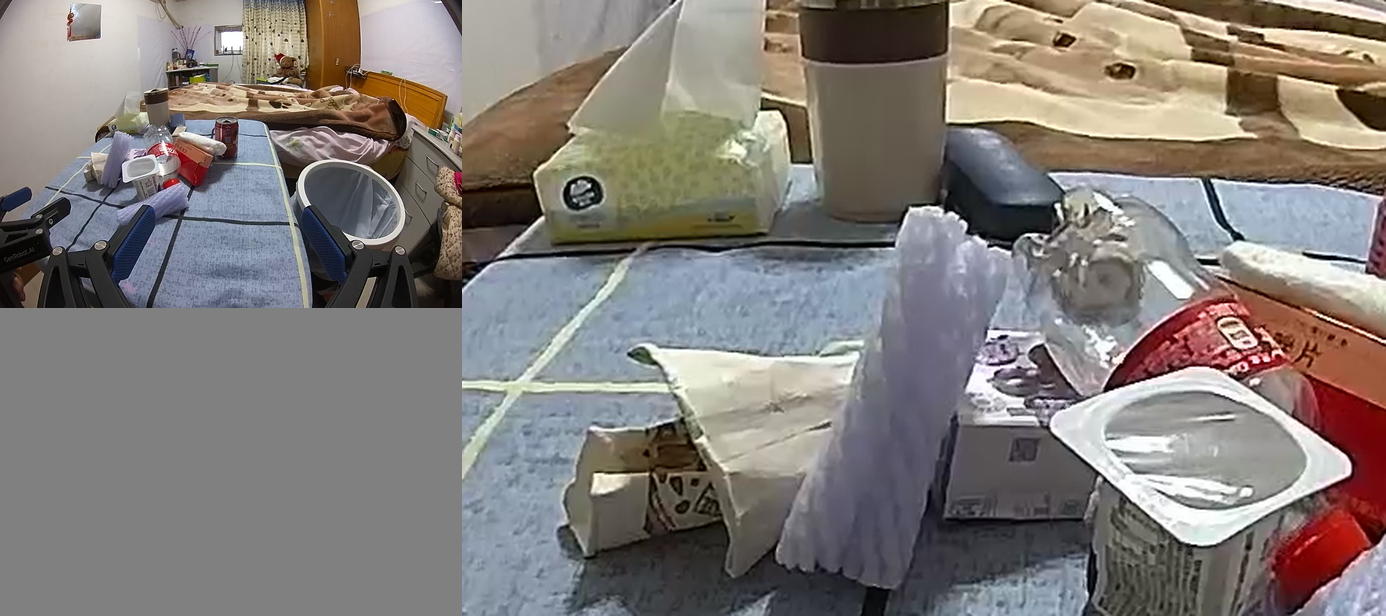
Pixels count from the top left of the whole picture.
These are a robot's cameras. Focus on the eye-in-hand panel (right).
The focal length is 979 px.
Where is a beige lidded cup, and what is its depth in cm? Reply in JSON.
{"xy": [875, 97], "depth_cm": 51.1}
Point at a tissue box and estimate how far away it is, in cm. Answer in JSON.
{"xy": [660, 169], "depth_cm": 50.7}
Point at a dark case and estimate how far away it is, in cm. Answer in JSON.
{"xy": [1002, 185], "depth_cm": 52.8}
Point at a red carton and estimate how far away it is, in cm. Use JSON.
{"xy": [1351, 383], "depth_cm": 30.8}
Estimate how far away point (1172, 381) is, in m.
0.267
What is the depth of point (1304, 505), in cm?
23.2
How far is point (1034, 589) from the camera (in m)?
0.288
